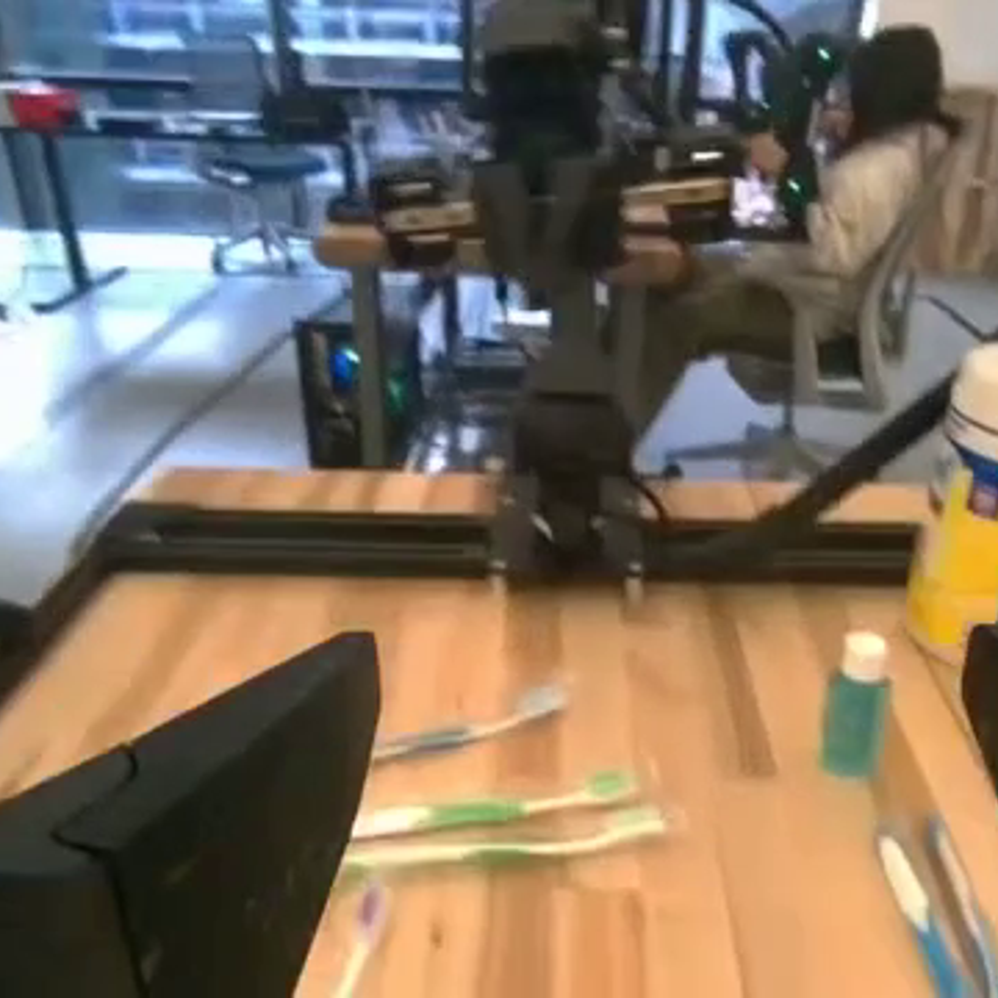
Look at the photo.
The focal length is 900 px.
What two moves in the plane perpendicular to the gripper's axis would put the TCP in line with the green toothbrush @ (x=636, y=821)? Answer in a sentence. To line the gripper up with the green toothbrush @ (x=636, y=821) in its own frame, it should move 0.008 meters to the right and 0.277 meters down.
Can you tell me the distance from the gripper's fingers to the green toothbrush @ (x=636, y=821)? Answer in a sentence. The green toothbrush @ (x=636, y=821) is located 0.416 meters from the end effector's fingertips.
